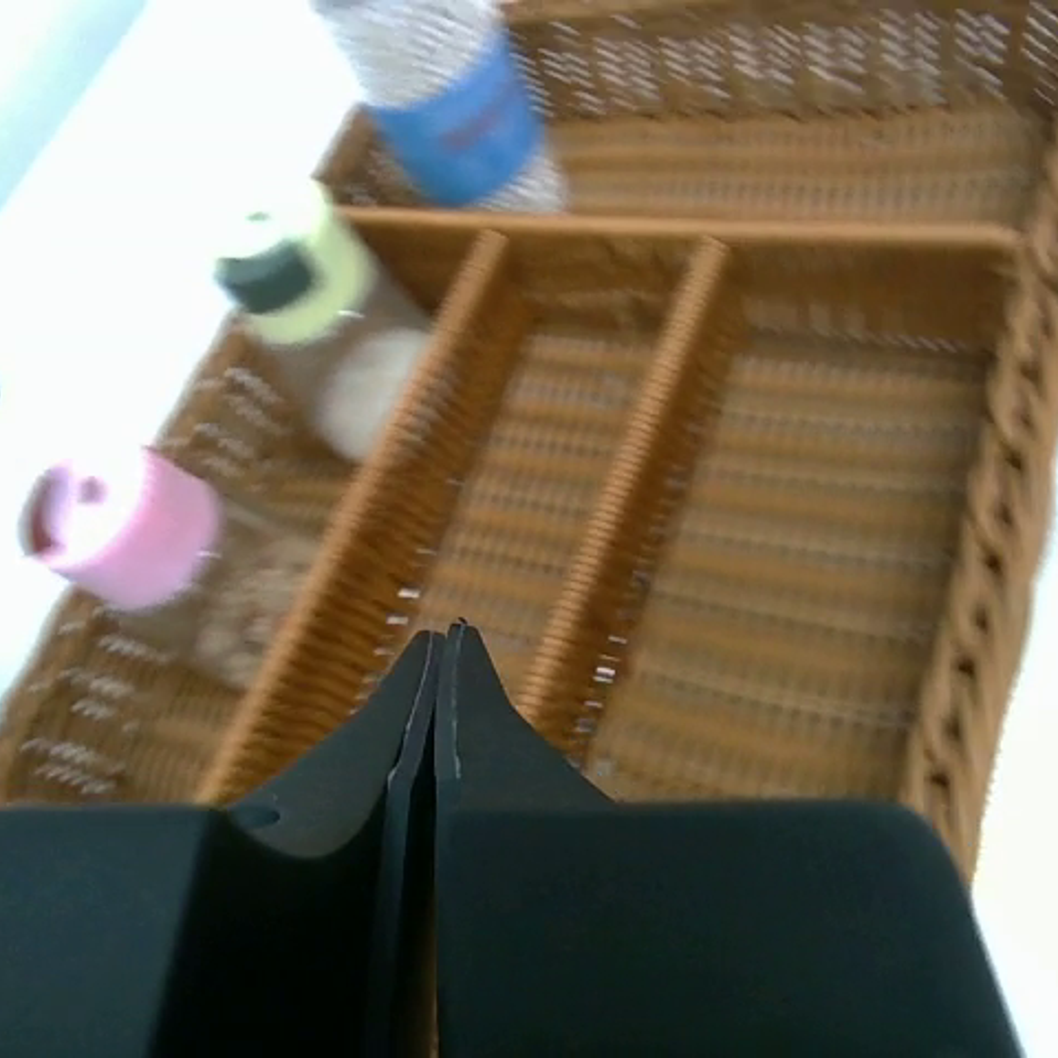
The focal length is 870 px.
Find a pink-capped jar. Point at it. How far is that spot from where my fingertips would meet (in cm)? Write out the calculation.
Where the fingertips would meet: at (448, 649), depth ≈ 14.9 cm
Pink-capped jar: at (197, 571), depth ≈ 26.9 cm
Ahead = object depth - fingertip depth = 26.9 - 14.9 = 12.0 cm
Right of the fingertips ≈ -8.2 cm
Down from the fingertips ≈ -0.8 cm
Distance = sqrt(ahead^2 + right^2 + down^2) = sqrt(12.0^2 + (-8.2)^2 + (-0.8)^2) = 14.6 cm
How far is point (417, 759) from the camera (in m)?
0.089
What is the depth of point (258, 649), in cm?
30.0
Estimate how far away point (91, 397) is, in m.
0.476
